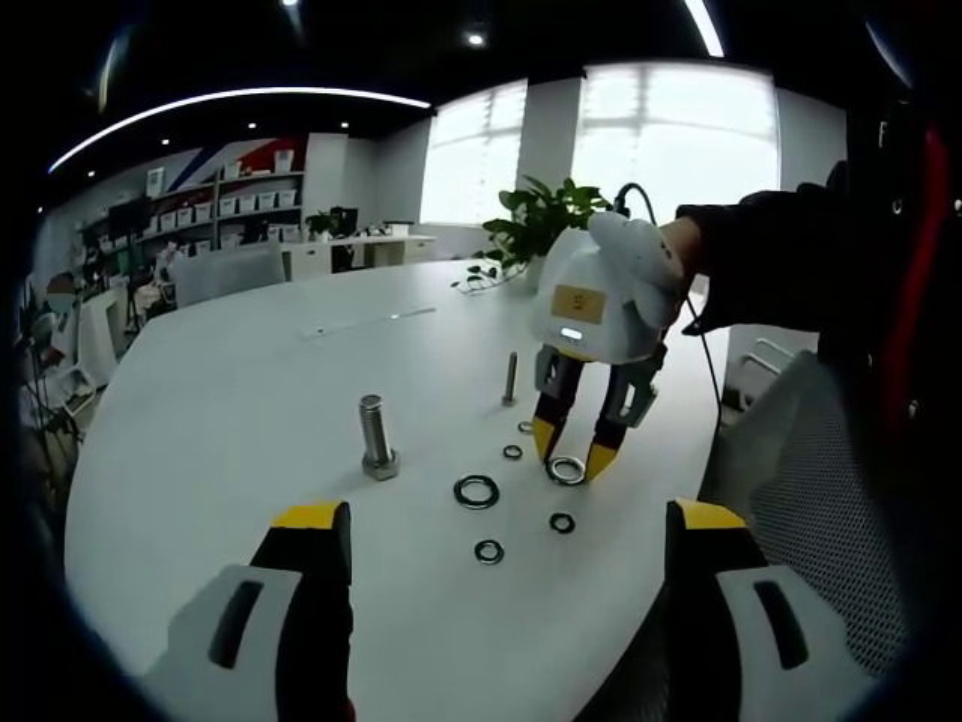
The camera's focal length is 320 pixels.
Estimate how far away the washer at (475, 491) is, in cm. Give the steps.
Real size ≈ 3.4 cm
Edge pixels: (454, 491), (498, 491)
Size in the image = 498 − 454 = 44 px
Distance from the camera = focal length × real size / size in the image = 320 × 3.4 / 44 = 24.7 cm
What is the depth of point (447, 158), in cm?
351.0
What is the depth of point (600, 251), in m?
0.14
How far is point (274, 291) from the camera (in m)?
0.77
